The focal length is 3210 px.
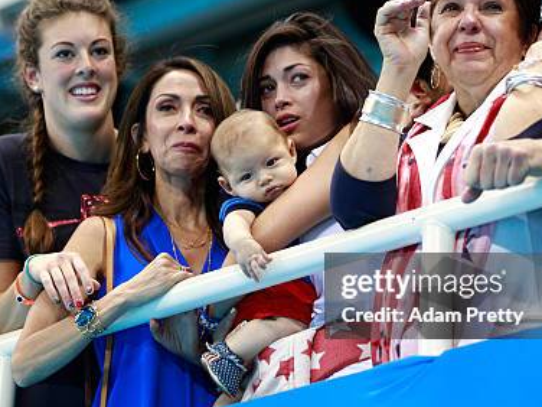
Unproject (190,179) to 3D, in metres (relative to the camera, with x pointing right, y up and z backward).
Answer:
(-0.18, 0.05, -7.08)

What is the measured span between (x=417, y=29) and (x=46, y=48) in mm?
2232

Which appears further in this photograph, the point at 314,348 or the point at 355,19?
the point at 355,19

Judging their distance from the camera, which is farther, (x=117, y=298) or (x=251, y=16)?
(x=251, y=16)

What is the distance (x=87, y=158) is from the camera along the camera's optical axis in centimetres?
781

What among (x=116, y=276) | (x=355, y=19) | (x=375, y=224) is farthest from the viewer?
(x=355, y=19)

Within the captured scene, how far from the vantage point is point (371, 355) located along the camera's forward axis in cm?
592

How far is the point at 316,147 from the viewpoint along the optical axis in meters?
6.79

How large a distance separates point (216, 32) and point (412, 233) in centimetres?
881

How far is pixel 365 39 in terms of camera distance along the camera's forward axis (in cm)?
1354

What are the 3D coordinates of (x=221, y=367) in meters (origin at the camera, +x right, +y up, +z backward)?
(-0.10, -0.32, -6.27)

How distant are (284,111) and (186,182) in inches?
13.7

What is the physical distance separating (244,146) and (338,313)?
0.66m

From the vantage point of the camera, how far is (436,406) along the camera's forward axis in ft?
17.9

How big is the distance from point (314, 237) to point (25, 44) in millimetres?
1936

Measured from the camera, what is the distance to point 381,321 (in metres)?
5.77

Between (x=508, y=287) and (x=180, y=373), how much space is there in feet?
4.72

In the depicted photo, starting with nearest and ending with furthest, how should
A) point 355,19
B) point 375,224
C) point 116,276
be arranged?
point 375,224, point 116,276, point 355,19

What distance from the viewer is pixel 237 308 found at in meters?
6.45

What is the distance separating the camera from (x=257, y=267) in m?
5.93

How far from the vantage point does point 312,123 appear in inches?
269

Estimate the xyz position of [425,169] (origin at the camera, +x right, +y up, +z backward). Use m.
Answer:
(0.28, 0.06, -5.88)

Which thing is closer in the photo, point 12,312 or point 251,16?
point 12,312
